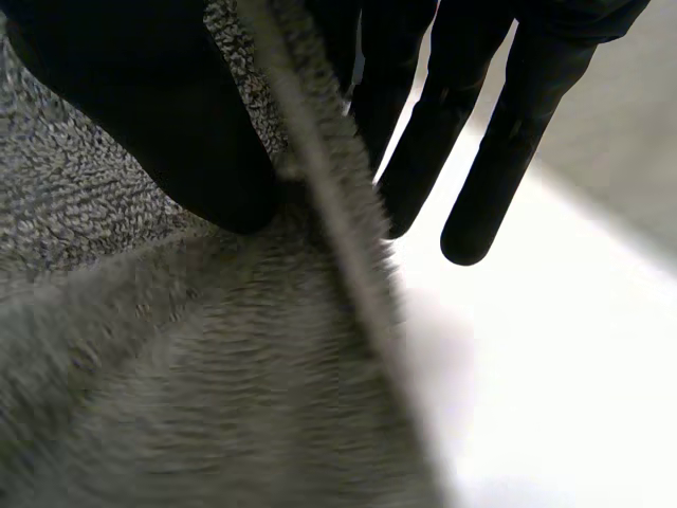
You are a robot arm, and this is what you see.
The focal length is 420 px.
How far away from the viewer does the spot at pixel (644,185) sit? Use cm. 45.8 centimeters
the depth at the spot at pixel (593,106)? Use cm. 48.8 centimeters
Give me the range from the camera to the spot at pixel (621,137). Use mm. 470 millimeters
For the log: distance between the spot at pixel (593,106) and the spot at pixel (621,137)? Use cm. 4.9 centimeters
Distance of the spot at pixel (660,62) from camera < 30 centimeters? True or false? False
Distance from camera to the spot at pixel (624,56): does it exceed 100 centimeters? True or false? False
